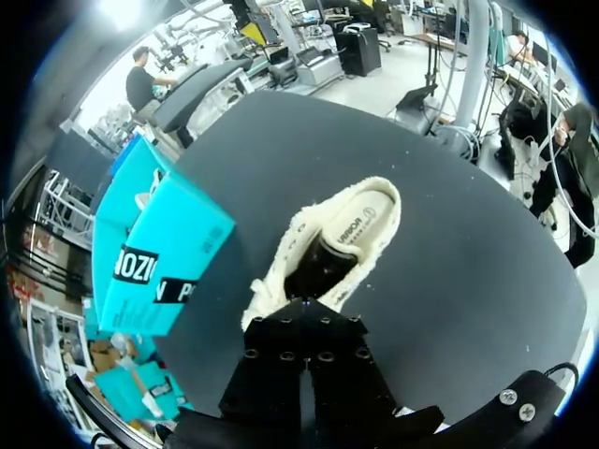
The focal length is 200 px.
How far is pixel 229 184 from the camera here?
1.219ft

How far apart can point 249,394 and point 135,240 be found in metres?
0.24

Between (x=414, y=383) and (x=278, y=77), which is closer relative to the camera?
(x=414, y=383)

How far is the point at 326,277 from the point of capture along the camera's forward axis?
181 mm

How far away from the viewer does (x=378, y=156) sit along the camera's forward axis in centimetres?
29.6

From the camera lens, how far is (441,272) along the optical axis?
206 mm

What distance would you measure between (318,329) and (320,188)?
0.820ft

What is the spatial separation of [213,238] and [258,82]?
9.241 ft

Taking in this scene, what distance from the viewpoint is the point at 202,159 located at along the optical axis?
44.8 centimetres

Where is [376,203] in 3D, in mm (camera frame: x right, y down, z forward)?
(89, -34, 236)

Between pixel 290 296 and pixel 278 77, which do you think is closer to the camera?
pixel 290 296

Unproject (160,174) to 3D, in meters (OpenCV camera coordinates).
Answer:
(-0.294, -0.113, 0.311)

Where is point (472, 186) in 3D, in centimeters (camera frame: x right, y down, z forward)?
(26.6, -7.0, 22.7)

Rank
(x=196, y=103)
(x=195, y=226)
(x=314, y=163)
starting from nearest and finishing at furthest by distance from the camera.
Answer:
(x=195, y=226), (x=314, y=163), (x=196, y=103)

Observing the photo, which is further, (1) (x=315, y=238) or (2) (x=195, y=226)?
(2) (x=195, y=226)

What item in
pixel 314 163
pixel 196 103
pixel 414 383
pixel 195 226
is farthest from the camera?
pixel 196 103

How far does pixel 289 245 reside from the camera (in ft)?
0.62

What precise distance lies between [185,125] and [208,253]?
1.04m

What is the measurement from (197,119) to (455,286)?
3.34 metres

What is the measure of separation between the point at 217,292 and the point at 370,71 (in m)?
2.42

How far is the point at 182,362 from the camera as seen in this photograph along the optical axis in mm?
258

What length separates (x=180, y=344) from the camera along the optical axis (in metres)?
0.27

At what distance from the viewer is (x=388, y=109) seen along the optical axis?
4.273ft
